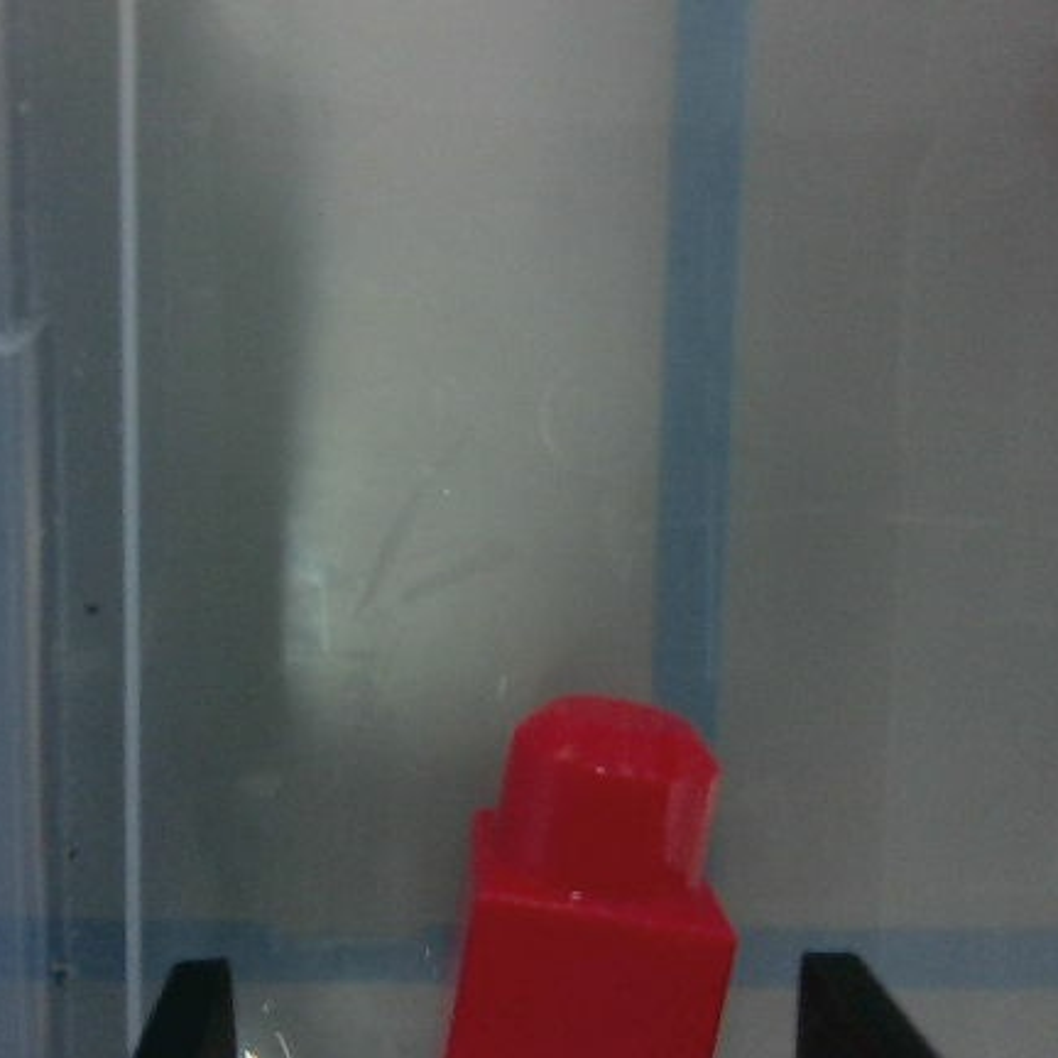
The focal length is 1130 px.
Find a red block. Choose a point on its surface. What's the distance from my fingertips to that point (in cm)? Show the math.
Where the fingertips would meet: pixel (510, 998), depth ≈ 16.0 cm
Red block: pixel (598, 936), depth ≈ 13.2 cm
Ahead = object depth - fingertip depth = 13.2 - 16.0 = -2.8 cm
Right of the fingertips ≈ 0.8 cm
Down from the fingertips ≈ -1.7 cm
Distance = sqrt(ahead^2 + right^2 + down^2) = sqrt((-2.8)^2 + 0.8^2 + (-1.7)^2) = 3.4 cm
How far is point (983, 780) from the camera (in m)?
0.17
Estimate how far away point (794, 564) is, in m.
0.16
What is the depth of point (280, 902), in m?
0.17
